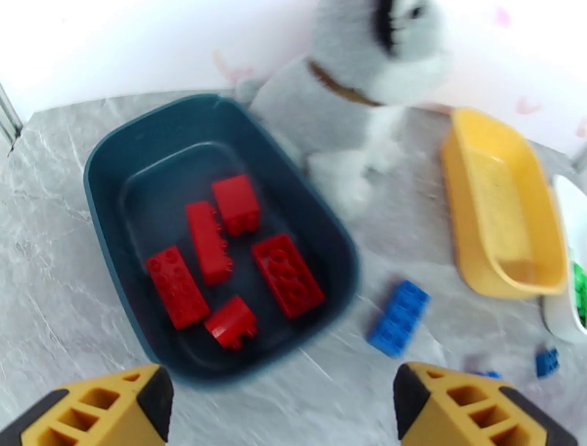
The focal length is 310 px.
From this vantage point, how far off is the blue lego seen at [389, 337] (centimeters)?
23.2 cm.
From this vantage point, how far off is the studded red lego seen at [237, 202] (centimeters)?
26.0 cm.
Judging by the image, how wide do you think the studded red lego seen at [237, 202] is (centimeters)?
3.3 cm.
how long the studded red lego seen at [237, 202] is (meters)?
0.049 m.
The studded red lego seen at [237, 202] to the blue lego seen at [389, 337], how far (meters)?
0.171 m.
